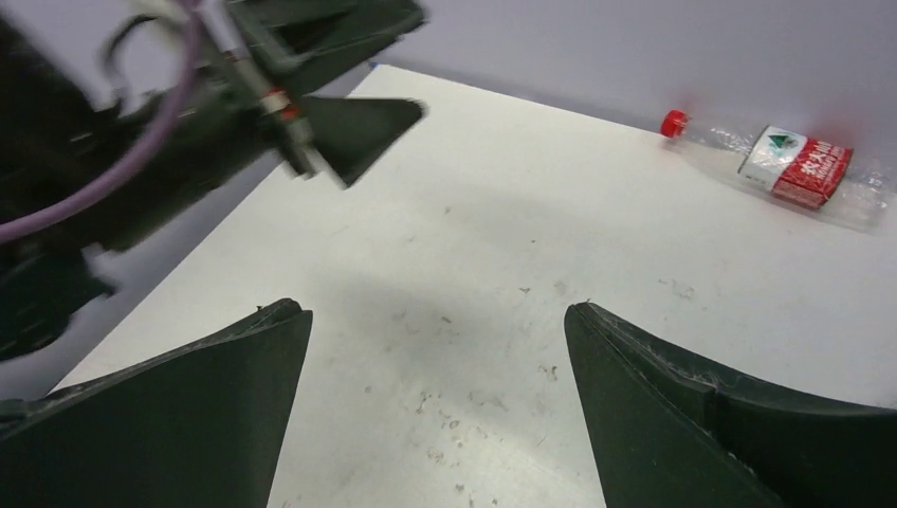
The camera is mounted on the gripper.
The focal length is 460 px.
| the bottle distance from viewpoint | 47.2 centimeters |
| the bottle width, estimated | 6.7 centimeters |
